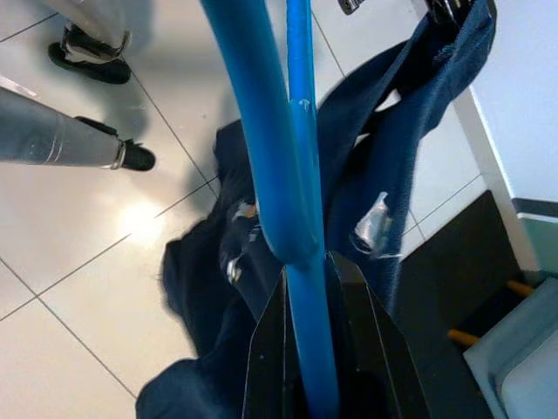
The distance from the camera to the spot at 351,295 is 8.0cm.
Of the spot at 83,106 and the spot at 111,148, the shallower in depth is the spot at 111,148.
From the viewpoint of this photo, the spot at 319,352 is 6.7cm away.
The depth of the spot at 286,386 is 6.5cm.
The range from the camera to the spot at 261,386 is 6.5cm.
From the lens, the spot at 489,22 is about 20.4cm away.
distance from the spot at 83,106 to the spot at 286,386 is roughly 94.9cm
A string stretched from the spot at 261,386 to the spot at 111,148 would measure 64.4cm.
